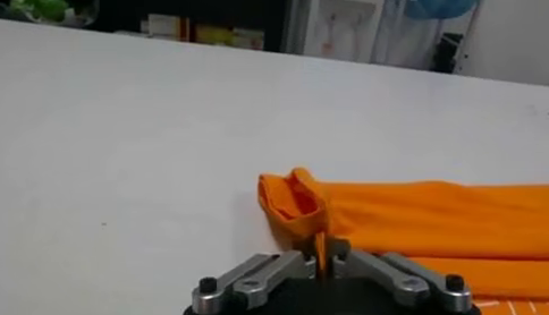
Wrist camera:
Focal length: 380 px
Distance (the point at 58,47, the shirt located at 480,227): 52.2 centimeters
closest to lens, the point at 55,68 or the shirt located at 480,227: The shirt located at 480,227
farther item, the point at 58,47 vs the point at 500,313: The point at 58,47
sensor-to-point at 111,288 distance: 20.1 centimeters
